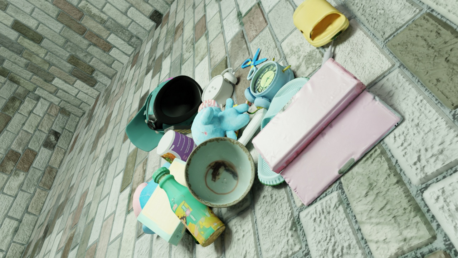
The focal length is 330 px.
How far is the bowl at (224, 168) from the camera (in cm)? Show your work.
Opposite edges: (184, 172), (255, 172)
Actual size parallel to the image plane ≈ 16.6 cm
Size in pixels = 255 − 184 = 71 px
Depth = focal length × actual size ÷ size in pixels = 330 × 16.6 ÷ 71 = 77.2 cm
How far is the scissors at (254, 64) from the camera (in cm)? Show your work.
Opposite edges: (246, 79), (267, 58)
Actual size parallel to the image plane ≈ 9.3 cm
Size in pixels = √((267 − 246)² + (79 − 58)²) = 30 px
Depth = focal length × actual size ÷ size in pixels = 330 × 9.3 ÷ 30 = 102.3 cm
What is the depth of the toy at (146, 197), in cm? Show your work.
Opposite edges: (165, 162), (149, 234)
Actual size parallel to the image plane ≈ 22.7 cm
Size in pixels = √((165 − 149)² + (234 − 162)²) = 74 px
Depth = focal length × actual size ÷ size in pixels = 330 × 22.7 ÷ 74 = 101.2 cm
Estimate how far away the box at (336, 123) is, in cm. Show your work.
Opposite edges: (273, 170), (362, 82)
Actual size parallel to the image plane ≈ 23.4 cm
Size in pixels = √((362 − 273)² + (170 − 82)²) = 125 px
Depth = focal length × actual size ÷ size in pixels = 330 × 23.4 ÷ 125 = 61.8 cm
